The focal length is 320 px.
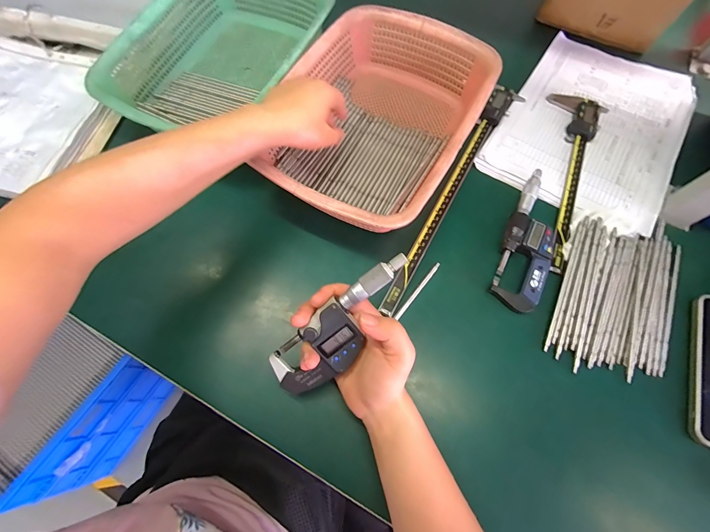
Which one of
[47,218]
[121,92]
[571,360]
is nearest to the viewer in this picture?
[47,218]

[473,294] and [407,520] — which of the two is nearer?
[407,520]

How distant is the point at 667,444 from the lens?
31.7cm

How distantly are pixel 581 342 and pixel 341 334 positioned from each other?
25.5 cm

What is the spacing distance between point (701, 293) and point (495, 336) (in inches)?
9.06

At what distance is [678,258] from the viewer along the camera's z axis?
373 mm

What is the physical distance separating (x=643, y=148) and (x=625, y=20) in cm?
20.4

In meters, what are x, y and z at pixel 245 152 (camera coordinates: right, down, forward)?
(-0.098, -0.101, 0.288)

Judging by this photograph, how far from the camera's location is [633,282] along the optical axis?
0.359 meters

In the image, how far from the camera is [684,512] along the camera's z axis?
1.007ft

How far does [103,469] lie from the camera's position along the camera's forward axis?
821 mm

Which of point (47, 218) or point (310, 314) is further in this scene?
point (310, 314)

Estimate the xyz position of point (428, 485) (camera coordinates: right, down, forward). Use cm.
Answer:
(5.7, 17.1, 25.0)

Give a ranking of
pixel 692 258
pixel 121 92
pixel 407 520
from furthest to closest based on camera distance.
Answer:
pixel 121 92
pixel 692 258
pixel 407 520

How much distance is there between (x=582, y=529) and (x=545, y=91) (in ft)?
1.780

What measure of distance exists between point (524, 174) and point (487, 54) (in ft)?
0.502

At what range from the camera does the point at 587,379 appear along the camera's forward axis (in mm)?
326

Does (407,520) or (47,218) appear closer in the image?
(47,218)

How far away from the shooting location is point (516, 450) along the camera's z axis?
341 mm

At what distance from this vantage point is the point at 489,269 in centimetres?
38.1

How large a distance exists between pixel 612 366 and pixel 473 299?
0.149 m

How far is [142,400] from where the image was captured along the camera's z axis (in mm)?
852

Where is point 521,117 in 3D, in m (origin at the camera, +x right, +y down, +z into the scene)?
(0.236, -0.210, 0.456)
